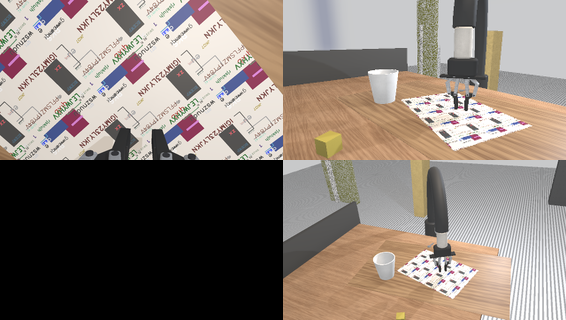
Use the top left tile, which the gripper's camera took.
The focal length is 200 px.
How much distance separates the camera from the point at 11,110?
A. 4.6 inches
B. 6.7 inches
B.

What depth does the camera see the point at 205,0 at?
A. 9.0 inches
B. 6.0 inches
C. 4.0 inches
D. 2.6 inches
B.

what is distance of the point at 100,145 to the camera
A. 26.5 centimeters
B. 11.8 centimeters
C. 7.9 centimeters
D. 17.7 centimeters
D.

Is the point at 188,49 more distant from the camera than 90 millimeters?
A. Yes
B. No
A.

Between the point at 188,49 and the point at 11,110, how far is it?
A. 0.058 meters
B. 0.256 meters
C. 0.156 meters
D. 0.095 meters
C.

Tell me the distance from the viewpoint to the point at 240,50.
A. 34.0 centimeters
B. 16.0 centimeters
B.

